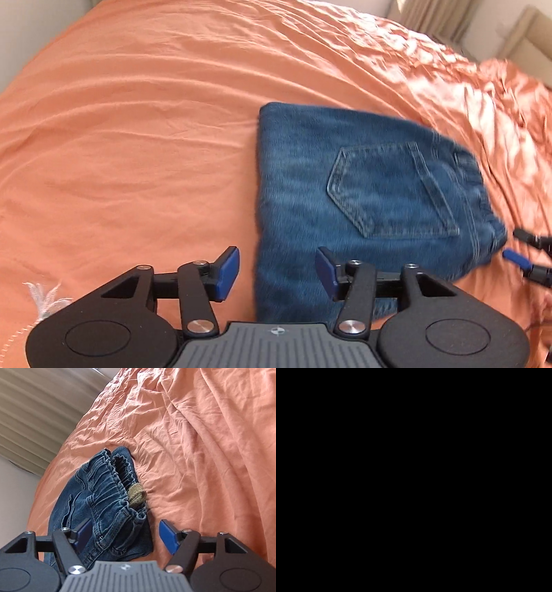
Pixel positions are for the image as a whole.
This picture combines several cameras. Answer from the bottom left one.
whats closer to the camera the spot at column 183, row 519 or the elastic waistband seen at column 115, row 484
Pretty sure it's the spot at column 183, row 519.
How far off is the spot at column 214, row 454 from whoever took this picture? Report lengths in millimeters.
It's roughly 142 mm from the lens.
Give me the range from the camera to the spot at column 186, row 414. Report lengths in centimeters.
About 19.4 cm.
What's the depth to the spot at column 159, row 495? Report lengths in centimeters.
I'd estimate 18.7 cm.
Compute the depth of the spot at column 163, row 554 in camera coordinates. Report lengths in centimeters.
14.3 cm from the camera.
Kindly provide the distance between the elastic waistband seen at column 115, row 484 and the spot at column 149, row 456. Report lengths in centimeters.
The distance is about 8.1 cm.
